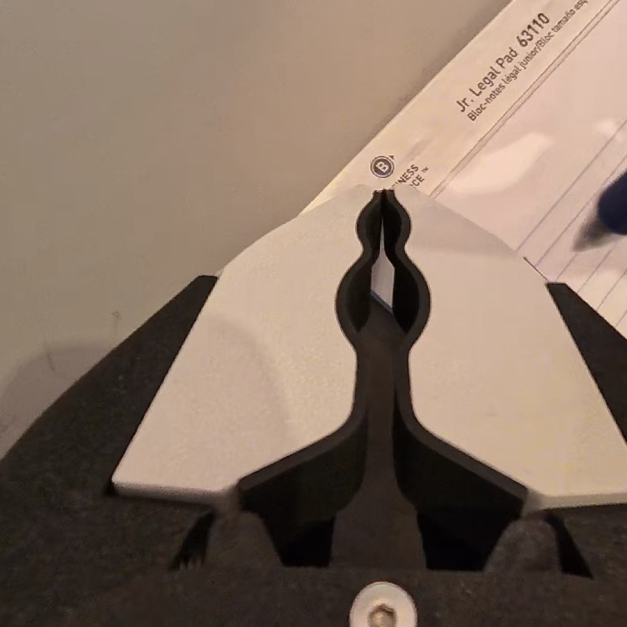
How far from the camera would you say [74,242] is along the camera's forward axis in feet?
0.488

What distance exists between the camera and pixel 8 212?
0.150 m

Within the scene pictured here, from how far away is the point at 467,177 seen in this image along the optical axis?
14.7 cm

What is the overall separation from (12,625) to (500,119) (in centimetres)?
14.5

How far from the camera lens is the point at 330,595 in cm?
5.6

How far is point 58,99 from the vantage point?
0.153m

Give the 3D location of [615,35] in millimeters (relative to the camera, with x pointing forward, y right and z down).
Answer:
(150, 94, -86)

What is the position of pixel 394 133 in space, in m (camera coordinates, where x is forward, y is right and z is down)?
(0.149, 0.024, -0.051)

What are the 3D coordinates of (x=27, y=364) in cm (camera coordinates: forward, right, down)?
(14.5, -6.5, 0.9)

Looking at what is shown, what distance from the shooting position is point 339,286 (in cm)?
9.5

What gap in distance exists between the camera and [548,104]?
148mm

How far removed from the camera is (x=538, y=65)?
150mm

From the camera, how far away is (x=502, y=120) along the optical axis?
0.486ft
